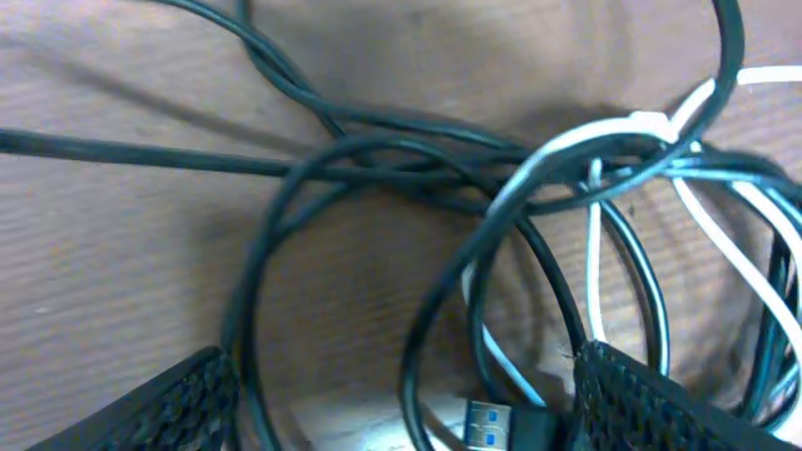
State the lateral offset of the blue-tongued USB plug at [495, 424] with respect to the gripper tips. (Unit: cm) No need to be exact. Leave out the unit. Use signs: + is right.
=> 3
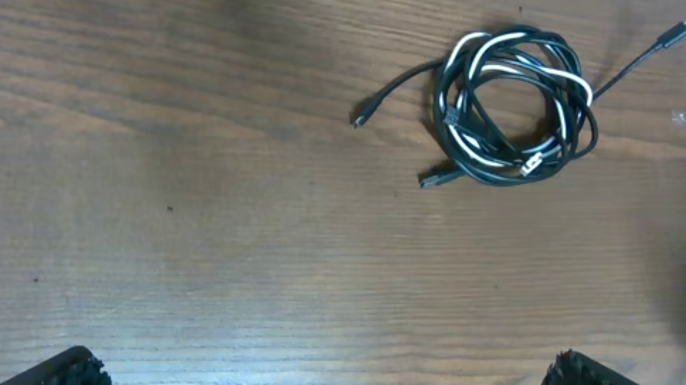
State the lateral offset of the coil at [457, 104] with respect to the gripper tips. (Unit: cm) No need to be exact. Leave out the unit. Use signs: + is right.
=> 9
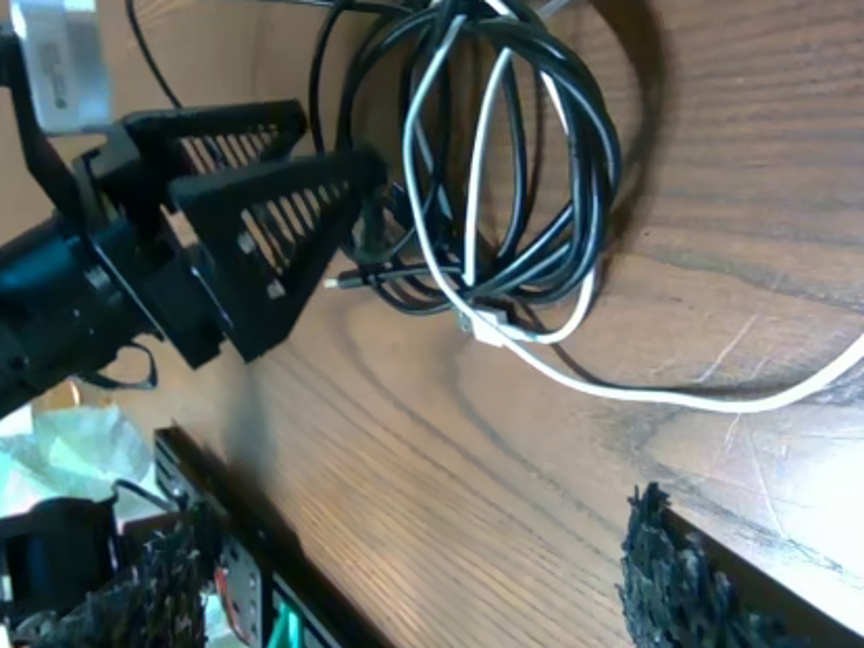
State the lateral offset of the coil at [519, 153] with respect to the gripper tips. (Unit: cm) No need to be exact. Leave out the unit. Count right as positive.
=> 5
